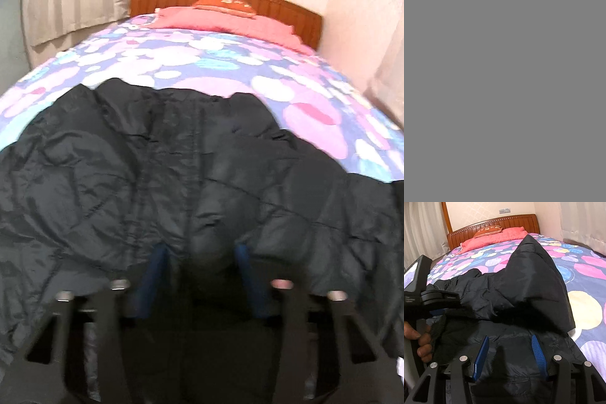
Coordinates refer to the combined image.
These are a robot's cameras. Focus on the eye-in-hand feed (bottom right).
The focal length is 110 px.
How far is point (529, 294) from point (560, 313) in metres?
0.047

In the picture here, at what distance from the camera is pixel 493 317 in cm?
17.3

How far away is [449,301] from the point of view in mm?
145

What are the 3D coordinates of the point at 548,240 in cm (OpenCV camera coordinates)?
(38.0, -57.0, 78.5)

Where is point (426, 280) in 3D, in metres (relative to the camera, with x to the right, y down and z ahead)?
(-0.119, -0.037, 0.126)

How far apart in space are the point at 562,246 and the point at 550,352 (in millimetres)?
731

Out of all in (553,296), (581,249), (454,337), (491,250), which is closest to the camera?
(553,296)

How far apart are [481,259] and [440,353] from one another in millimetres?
558

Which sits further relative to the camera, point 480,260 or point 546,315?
point 480,260

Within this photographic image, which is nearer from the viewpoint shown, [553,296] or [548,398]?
[548,398]

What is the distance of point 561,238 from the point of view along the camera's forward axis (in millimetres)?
772

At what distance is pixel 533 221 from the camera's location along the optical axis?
1.242m

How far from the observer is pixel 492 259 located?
0.531 metres

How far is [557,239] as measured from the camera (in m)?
0.889

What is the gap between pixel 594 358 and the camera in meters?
0.099

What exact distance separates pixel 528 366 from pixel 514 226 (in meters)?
1.730

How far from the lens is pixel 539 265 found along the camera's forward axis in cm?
12.5

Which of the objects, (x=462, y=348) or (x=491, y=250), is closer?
(x=462, y=348)

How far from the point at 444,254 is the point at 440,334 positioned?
75.18 inches

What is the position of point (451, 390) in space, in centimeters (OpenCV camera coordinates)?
(-3.1, 4.8, 3.8)

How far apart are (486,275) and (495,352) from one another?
24.5 cm

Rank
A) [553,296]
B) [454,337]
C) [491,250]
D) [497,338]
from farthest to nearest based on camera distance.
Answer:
[491,250] > [454,337] > [497,338] > [553,296]

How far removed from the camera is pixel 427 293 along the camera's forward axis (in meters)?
0.113
